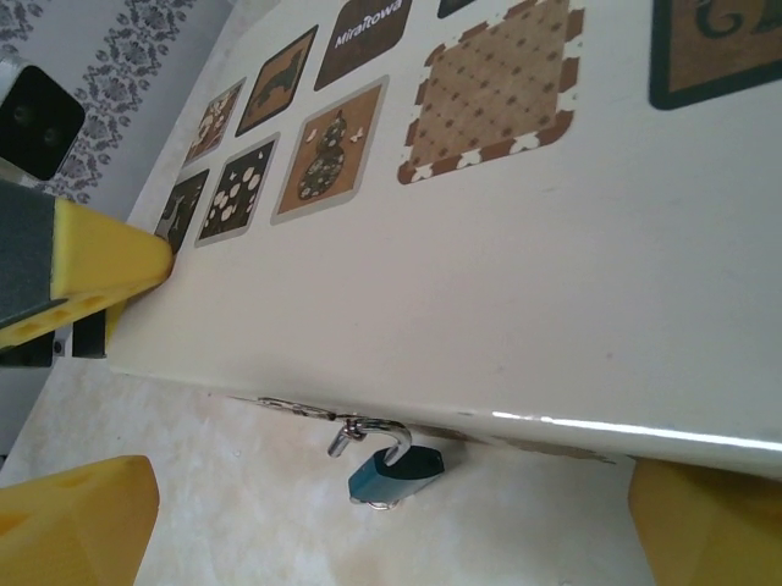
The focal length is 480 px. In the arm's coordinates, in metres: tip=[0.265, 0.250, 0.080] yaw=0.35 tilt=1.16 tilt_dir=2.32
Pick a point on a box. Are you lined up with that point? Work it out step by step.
Box: at (587, 281)
Where the gripper would land if it went straight down: (554, 516)
Error right in the image ≈ 0.048 m
Error up in the image ≈ 0.019 m
Image right, in the arm's axes = (cos(yaw), sin(yaw)) = (cos(0.35), sin(0.35)) = (0.939, 0.343)
Image up, in the arm's axes = (-sin(yaw), cos(yaw)) = (-0.343, 0.939)
Move = error right × image right + error up × image up = 0.048 × (0.939, 0.343) + 0.019 × (-0.343, 0.939) = (0.039, 0.034) m
Target = tip + move = (0.265, 0.250) + (0.039, 0.034) = (0.304, 0.284) m
Length of the move = √(0.039² + 0.034²) = 0.052 m
Lined up (within 0.02 m)? 0.052 ≥ 0.02, so no
